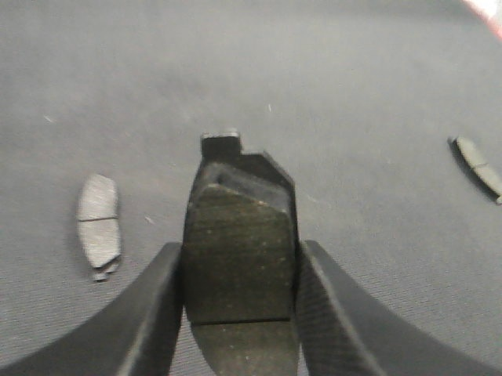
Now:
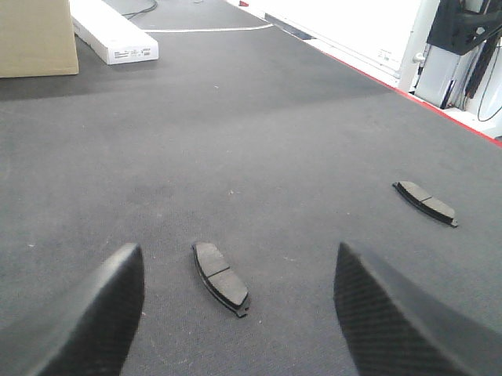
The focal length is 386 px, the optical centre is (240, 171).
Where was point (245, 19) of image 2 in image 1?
out of view
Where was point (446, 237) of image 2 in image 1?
[485, 214]
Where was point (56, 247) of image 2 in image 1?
[74, 127]
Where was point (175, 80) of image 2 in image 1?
out of view
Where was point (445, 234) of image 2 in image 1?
[486, 210]
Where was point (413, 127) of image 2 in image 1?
[494, 73]
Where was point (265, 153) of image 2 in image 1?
[317, 69]
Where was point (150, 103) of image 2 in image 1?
out of view
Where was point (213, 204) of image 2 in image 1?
[247, 117]
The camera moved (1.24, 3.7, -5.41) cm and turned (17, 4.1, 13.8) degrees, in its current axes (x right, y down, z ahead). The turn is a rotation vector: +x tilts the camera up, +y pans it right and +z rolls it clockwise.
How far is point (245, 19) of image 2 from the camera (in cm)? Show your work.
In image 1: out of view, so can't triangulate
Estimated depth ≈ 152.6 cm
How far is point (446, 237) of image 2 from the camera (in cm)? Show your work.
In image 1: (485, 214)
Lens distortion: small
Without the rotation = (485, 214) rotated by (-17, -4.1, -13.8) degrees = (477, 272)
Shift in y = 272 - 237 = 35 px
Pixels from centre = 272 - 171 = 101 px
Depth = (focal length × move down - pixels from centre × move ahead) / shift = (386 × 3.7 - 101 × (-5.41)) / 35 = (1428.2 - (-546.41)) / 35 = 1974.61 / 35 = 56.4 cm
